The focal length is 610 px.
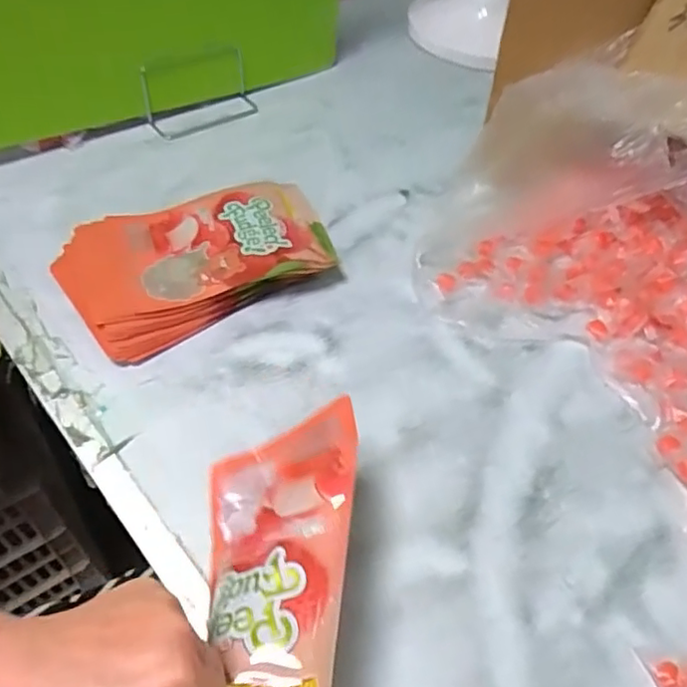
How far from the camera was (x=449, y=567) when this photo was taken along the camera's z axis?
0.476 m

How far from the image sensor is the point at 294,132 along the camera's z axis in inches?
33.10

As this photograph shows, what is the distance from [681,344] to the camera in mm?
608

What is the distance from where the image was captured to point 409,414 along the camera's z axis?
554 millimetres

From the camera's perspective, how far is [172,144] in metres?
0.827

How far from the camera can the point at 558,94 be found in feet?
2.014

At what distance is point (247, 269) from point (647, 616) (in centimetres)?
46.7

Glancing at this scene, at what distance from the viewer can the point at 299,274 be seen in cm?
63.6

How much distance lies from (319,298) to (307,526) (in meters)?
0.321

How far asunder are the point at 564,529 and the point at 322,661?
0.848 ft

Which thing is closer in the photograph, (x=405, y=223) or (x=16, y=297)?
(x=16, y=297)

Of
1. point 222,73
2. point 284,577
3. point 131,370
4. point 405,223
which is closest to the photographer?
point 284,577

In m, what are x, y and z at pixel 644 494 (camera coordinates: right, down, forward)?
(0.261, 0.131, 0.523)

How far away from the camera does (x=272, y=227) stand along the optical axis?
664mm

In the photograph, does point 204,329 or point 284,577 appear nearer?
point 284,577

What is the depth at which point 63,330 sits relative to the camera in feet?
1.965

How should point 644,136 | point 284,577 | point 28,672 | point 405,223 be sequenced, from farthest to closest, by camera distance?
point 405,223
point 644,136
point 284,577
point 28,672

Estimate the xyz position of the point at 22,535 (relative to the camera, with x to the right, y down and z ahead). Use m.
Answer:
(-0.424, 0.253, 0.801)

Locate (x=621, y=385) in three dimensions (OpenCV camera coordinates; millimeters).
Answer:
(274, 42, 597)

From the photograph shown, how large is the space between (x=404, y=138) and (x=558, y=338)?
41.9cm

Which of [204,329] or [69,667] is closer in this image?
[69,667]

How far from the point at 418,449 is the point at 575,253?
0.319 metres

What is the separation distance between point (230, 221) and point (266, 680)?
0.479 meters
